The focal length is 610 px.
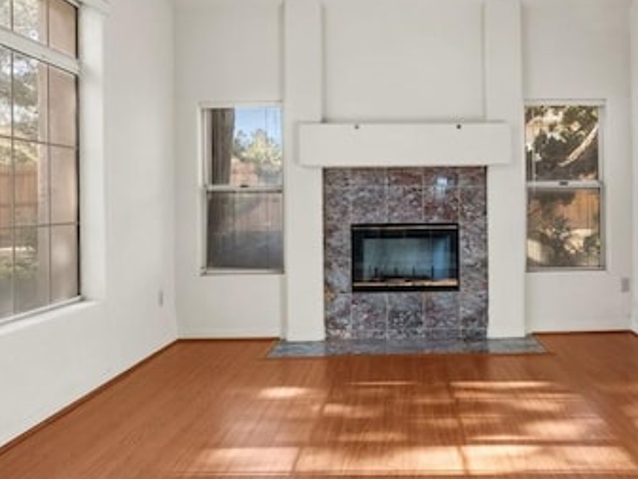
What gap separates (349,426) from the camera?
11.1ft

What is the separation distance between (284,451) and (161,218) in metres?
2.83

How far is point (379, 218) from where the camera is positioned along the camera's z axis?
5489mm

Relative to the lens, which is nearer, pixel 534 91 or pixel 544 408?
pixel 544 408

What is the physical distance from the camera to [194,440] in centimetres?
335

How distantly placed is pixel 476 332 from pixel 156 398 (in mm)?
2740

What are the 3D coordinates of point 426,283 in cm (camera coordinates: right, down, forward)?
(100, 39, 551)

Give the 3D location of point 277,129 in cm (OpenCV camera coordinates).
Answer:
(-35, -102, 568)

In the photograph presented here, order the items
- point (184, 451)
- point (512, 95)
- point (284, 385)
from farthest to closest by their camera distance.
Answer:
point (512, 95) > point (284, 385) > point (184, 451)

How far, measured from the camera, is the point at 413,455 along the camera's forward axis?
2.93 meters

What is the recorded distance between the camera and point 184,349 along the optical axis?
5459mm

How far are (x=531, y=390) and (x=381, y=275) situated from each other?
6.71 feet

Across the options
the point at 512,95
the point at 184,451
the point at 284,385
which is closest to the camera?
the point at 184,451

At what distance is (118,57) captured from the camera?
459 centimetres

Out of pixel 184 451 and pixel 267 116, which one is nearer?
pixel 184 451

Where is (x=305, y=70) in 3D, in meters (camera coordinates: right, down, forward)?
(-0.10, -1.49, 5.38)

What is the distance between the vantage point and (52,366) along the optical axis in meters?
3.80

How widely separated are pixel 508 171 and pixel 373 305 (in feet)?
5.60

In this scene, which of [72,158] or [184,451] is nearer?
[184,451]

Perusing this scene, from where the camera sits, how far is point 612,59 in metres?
5.13

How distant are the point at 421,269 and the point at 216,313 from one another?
188cm

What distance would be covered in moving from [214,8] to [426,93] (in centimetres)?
206

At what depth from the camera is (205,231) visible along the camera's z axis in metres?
5.84
